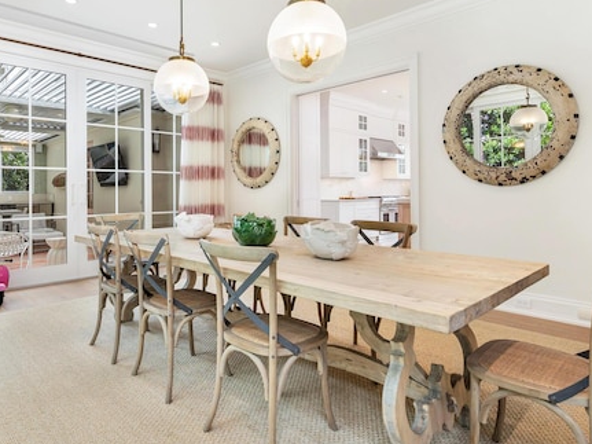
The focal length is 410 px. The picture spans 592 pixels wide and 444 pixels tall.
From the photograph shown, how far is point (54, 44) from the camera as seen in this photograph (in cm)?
410

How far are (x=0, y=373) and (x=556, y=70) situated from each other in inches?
171

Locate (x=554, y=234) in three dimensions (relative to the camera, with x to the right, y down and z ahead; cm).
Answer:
(197, 8, 345)

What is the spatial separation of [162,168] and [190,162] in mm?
380

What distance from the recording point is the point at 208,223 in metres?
2.79

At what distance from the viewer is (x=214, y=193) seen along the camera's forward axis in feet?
18.8

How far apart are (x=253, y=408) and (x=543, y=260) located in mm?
2681

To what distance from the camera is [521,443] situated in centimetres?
187

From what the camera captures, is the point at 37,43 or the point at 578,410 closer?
the point at 578,410

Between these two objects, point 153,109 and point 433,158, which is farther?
point 153,109

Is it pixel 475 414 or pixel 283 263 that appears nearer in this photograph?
pixel 475 414

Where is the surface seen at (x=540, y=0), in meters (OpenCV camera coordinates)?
(1.90, -1.75, 3.36)

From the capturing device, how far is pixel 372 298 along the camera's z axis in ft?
4.57

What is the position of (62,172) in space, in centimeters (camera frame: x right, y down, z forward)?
(-264, -56, 431)

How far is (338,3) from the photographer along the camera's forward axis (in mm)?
3745

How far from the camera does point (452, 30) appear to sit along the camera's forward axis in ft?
12.4

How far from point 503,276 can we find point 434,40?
2905mm

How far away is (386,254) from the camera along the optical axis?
7.19ft

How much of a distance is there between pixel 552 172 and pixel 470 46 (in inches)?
49.9

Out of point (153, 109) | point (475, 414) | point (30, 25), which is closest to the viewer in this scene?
point (475, 414)

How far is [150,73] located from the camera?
500 cm

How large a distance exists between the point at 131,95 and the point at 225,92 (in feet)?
4.77

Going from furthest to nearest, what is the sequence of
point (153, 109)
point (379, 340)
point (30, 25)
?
1. point (153, 109)
2. point (30, 25)
3. point (379, 340)
